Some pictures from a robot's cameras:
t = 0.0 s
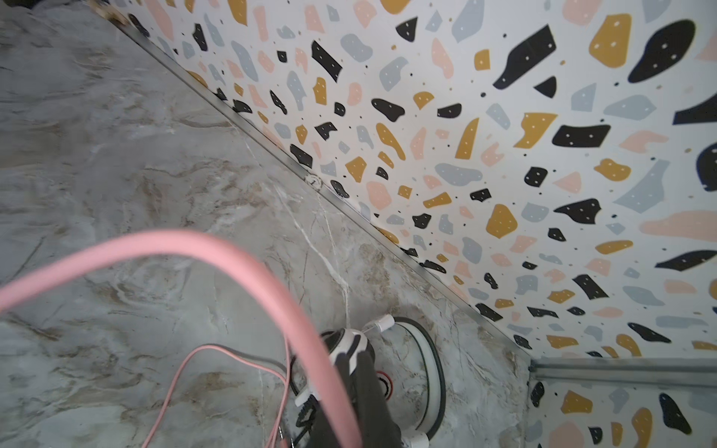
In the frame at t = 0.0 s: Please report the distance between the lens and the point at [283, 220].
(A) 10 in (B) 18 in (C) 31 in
B
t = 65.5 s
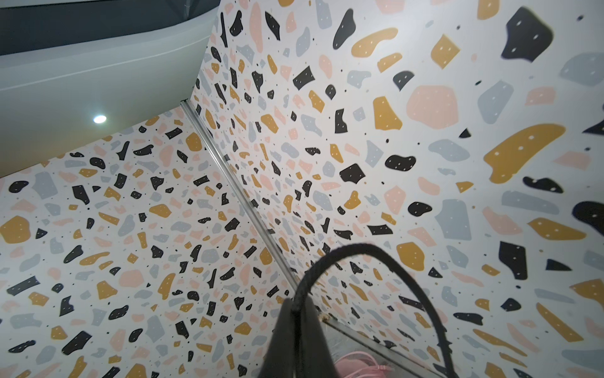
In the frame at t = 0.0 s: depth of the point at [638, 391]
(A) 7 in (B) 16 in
B
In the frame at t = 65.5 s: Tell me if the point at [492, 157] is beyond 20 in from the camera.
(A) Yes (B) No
B
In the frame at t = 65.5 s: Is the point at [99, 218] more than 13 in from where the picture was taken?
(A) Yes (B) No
A
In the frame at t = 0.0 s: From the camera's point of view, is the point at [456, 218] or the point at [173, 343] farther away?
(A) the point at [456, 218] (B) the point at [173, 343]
A
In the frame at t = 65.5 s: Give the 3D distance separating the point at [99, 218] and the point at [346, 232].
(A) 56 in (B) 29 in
B
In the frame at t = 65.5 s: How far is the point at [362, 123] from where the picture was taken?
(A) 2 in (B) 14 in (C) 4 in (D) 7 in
B
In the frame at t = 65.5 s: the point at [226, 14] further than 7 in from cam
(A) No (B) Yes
B
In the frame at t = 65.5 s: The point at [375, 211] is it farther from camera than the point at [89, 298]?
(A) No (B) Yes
A
